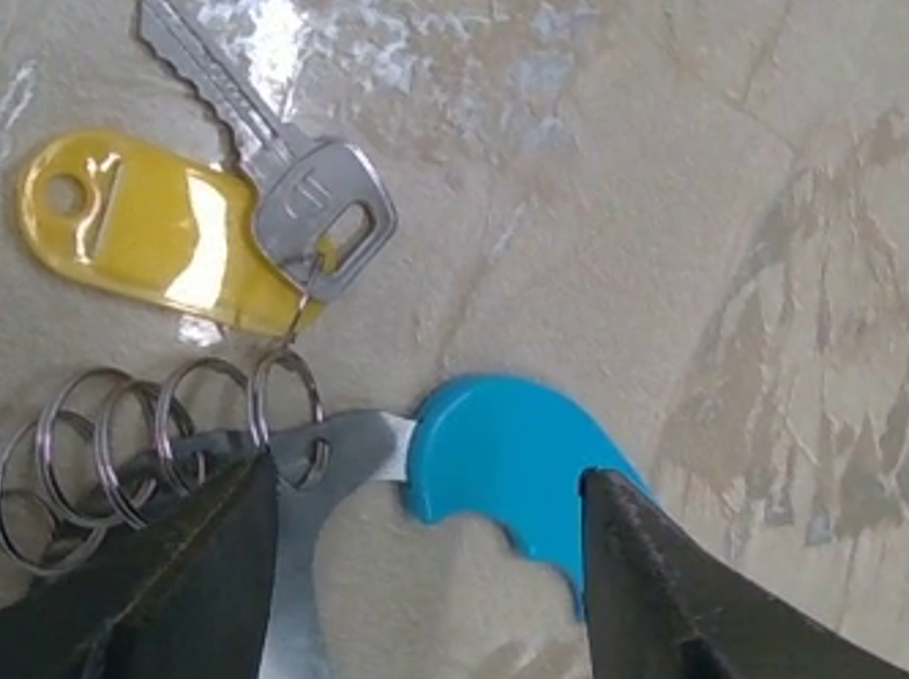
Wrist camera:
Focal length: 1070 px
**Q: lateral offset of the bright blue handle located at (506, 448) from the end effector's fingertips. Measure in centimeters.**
Right by 1.2 cm

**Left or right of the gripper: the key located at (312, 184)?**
Left

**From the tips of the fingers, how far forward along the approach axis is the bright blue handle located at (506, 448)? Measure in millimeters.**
28 mm

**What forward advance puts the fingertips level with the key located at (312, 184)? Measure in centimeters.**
4.6 cm

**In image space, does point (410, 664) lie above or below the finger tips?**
Below

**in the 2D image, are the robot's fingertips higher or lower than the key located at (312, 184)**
Lower

